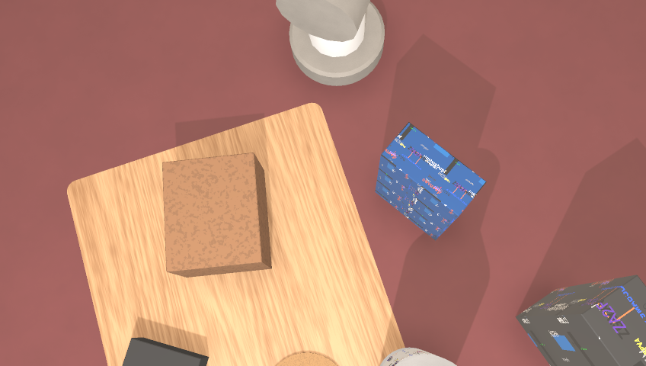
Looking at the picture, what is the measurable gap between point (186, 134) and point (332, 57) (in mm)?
204

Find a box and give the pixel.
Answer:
(425,181)

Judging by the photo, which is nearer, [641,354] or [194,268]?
[641,354]

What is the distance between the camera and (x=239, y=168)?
0.665 m

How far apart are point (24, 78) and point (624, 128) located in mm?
748

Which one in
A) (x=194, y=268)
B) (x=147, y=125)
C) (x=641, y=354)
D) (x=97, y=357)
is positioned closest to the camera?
(x=641, y=354)

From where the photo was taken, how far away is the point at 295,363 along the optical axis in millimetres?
692

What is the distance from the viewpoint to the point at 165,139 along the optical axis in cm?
76.3

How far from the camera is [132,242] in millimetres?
736

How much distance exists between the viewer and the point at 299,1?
602 millimetres

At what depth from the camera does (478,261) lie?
71.1 cm

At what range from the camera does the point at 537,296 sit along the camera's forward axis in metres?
0.699

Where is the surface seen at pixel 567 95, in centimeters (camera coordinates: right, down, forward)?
(29.7, -10.6, 75.0)

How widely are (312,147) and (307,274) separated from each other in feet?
0.502

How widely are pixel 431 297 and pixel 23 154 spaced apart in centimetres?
52.8

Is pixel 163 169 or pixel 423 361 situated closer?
pixel 423 361

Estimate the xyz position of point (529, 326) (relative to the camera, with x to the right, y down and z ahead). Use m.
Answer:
(0.222, 0.154, 0.661)

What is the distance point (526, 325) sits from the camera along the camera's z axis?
2.213ft
